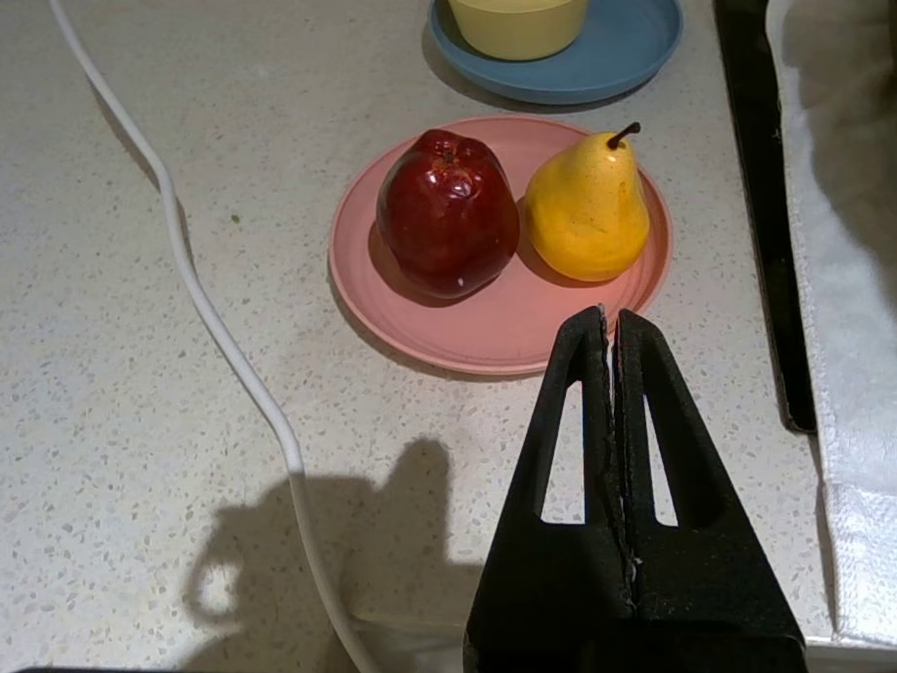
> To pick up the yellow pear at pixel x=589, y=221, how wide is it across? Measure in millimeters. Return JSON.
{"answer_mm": 65}
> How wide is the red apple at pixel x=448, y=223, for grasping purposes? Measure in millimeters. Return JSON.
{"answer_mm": 70}
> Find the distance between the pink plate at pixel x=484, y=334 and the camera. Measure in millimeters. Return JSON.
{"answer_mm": 359}
